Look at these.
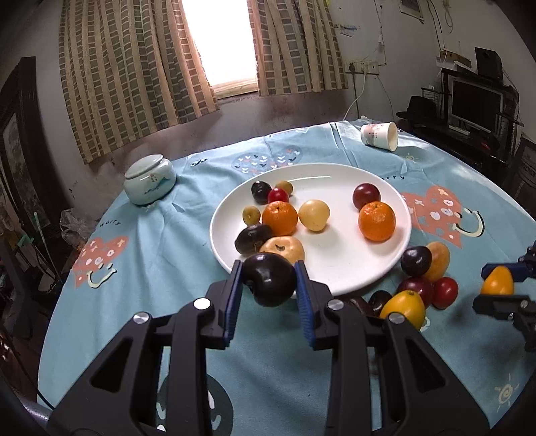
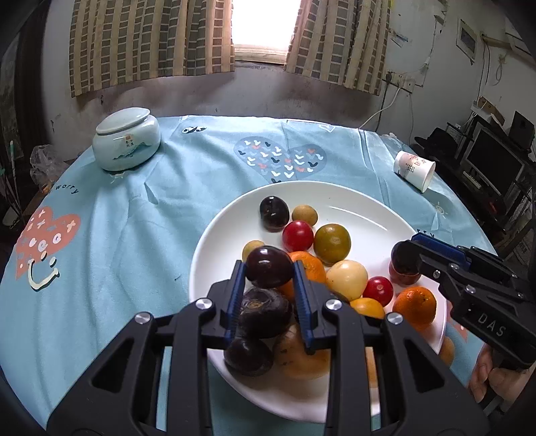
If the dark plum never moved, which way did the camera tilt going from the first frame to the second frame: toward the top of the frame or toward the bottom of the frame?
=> toward the bottom of the frame
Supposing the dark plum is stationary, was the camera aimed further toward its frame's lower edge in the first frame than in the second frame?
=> no
